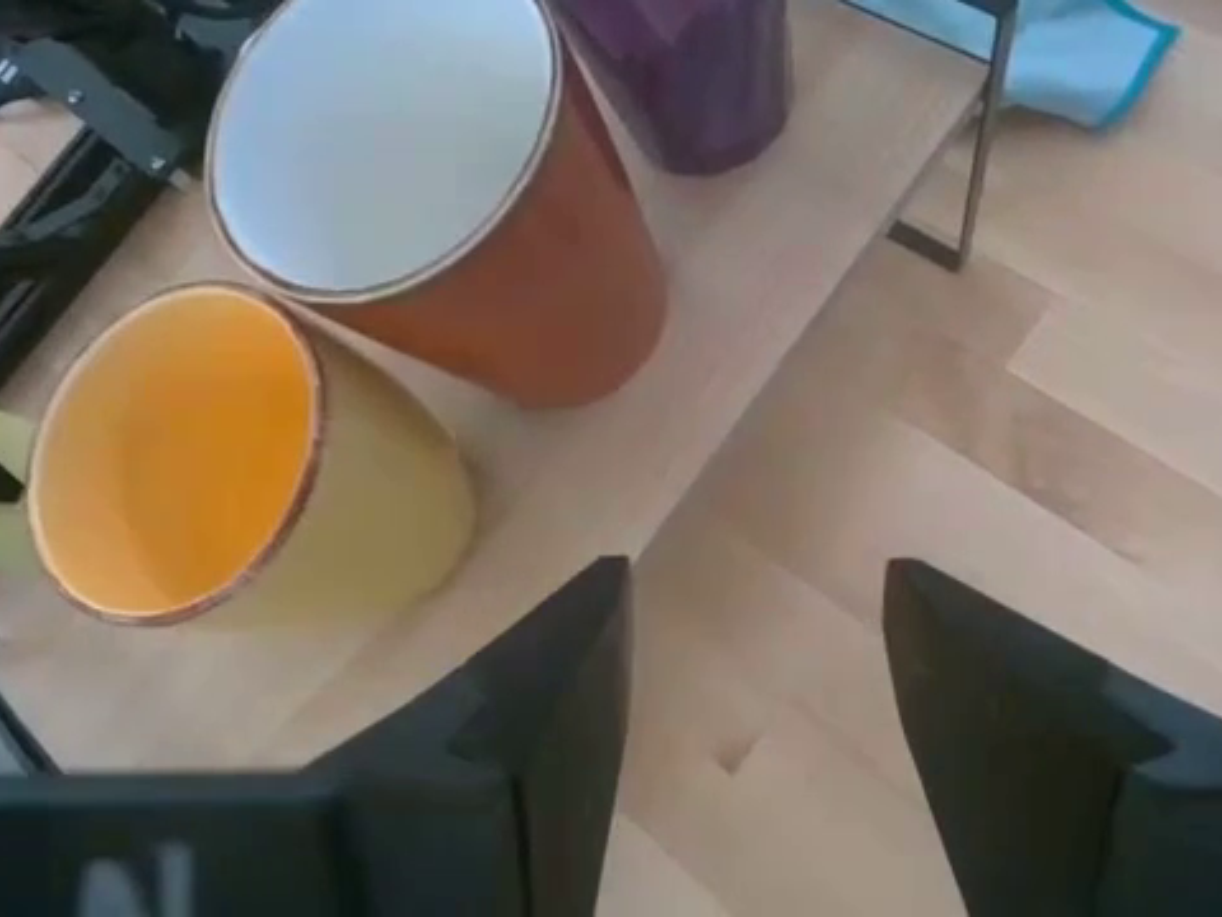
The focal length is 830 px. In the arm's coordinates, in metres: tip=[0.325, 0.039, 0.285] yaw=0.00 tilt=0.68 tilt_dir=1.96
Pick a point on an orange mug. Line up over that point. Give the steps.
Orange mug: pixel (189, 459)
Where the gripper would land: (910, 659)
Gap right in the image ≈ -0.188 m
Gap up in the image ≈ 0.052 m
Image right, in the arm's axes = (cos(yaw), sin(yaw)) = (cos(0.00), sin(0.00)) = (1.000, 0.000)
Image up, in the arm's axes = (-sin(yaw), cos(yaw)) = (0.000, 1.000)
Move = gap right * image right + gap up * image up = -0.188 * (1.000, 0.000) + 0.052 * (0.000, 1.000) = (-0.188, 0.052) m
Target = tip + move = (0.325, 0.039) + (-0.188, 0.052) = (0.137, 0.091) m
Length of the move = sqrt((-0.188)^2 + 0.052^2) = 0.195 m
Lined up before moving (within 0.02 m)? 0.195 >= 0.02, so no
